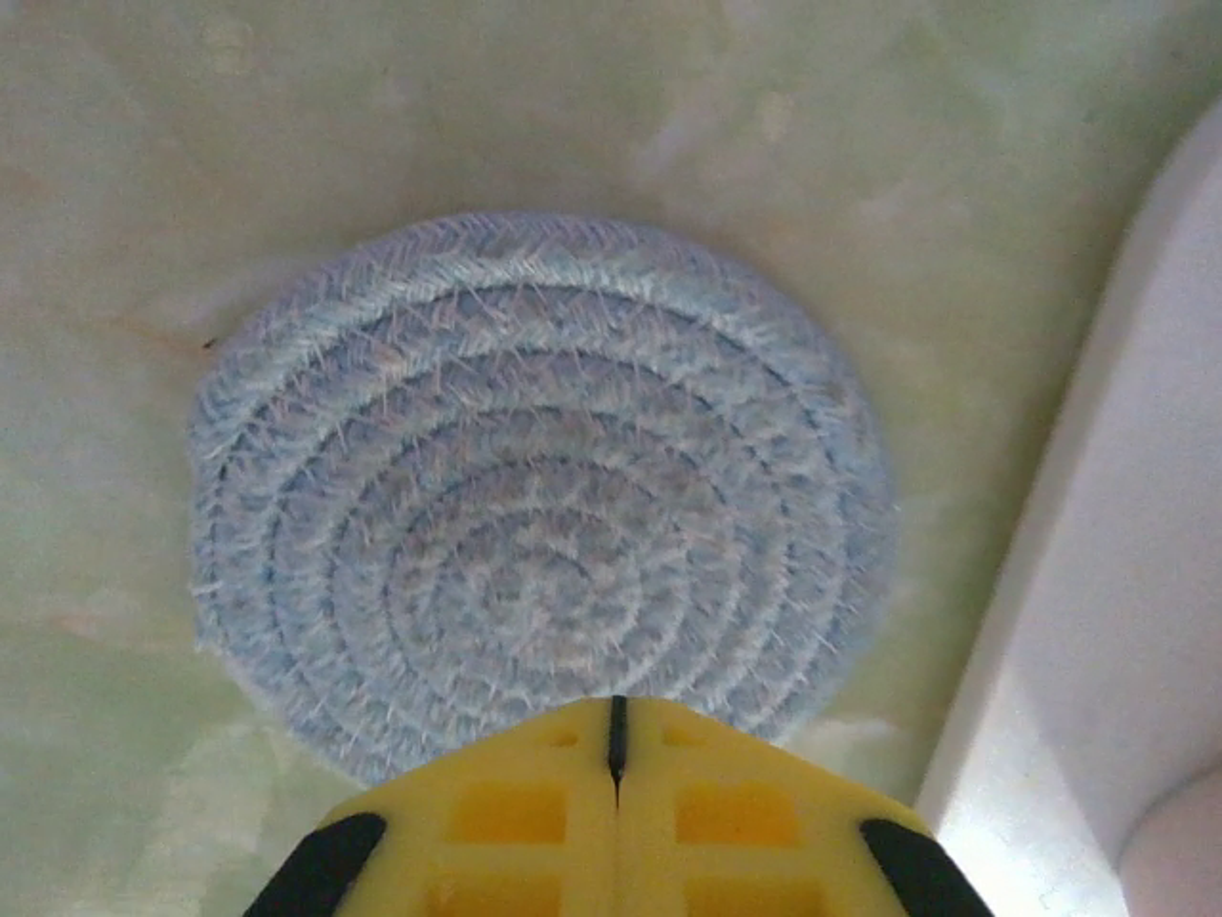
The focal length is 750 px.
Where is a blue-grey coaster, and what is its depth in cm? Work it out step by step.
Location: (527, 463)
Edge pixels: (194, 523), (881, 449)
Apparent span = √((881 - 194)² + (523 - 449)²) = 691 px
True span ≈ 10.3 cm
Depth = focal length × true span / apparent span = 750 × 10.3 / 691 = 11.2 cm
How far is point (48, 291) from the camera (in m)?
0.09
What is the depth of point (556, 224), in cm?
9.5
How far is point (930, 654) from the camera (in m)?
0.14
